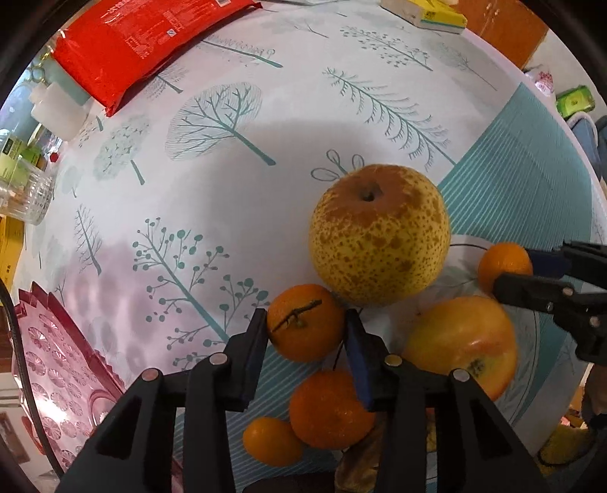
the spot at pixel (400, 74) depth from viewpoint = 16.8 cm
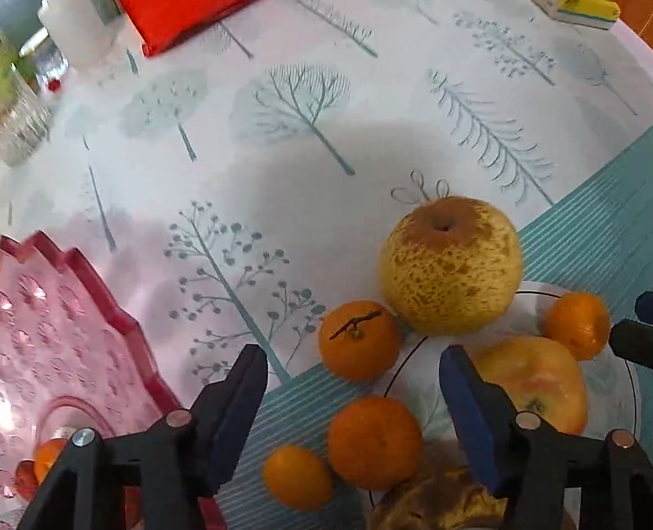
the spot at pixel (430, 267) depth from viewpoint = 13.9 cm
